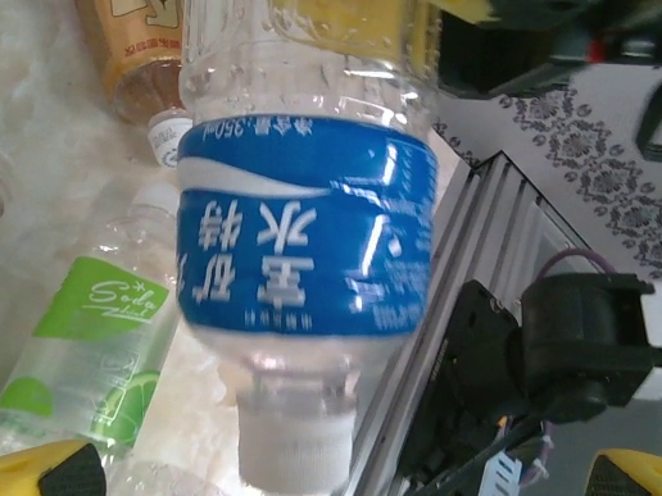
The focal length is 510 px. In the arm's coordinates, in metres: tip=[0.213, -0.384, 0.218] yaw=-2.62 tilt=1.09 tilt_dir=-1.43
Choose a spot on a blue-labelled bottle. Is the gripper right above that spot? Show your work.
Blue-labelled bottle: at (311, 256)
Going straight down, the gripper lands at: (266, 487)
Gap right in the image: about -0.013 m, after correcting for the viewing angle (in raw pixels, the point is right of the landing spot)
Gap up in the image: about 0.039 m
Image right, in the arm's axes = (cos(yaw), sin(yaw)) = (cos(-2.62), sin(-2.62)) = (-0.867, -0.498)
Image up, in the arm's axes = (-sin(yaw), cos(yaw)) = (0.498, -0.867)
Move = gap right * image right + gap up * image up = -0.013 * (-0.867, -0.498) + 0.039 * (0.498, -0.867) = (0.031, -0.027) m
Goal = tip + move = (0.213, -0.384) + (0.031, -0.027) = (0.244, -0.411) m
Distance to move = sqrt(0.031^2 + (-0.027)^2) = 0.041 m
Lined up (within 0.02 m)? 0.041 >= 0.02, so no
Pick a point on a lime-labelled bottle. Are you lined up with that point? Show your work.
Lime-labelled bottle: at (99, 346)
Going straight down, the gripper lands at: (266, 487)
Gap right in the image: about -0.027 m
Gap up in the image: about 0.064 m
Image right, in the arm's axes = (cos(yaw), sin(yaw)) = (cos(-2.62), sin(-2.62)) = (-0.867, -0.498)
Image up, in the arm's axes = (-sin(yaw), cos(yaw)) = (0.498, -0.867)
Move = gap right * image right + gap up * image up = -0.027 * (-0.867, -0.498) + 0.064 * (0.498, -0.867) = (0.055, -0.042) m
Goal = tip + move = (0.213, -0.384) + (0.055, -0.042) = (0.268, -0.426) m
Distance to move = sqrt(0.055^2 + (-0.042)^2) = 0.069 m
Lined up (within 0.02 m)? 0.069 >= 0.02, so no
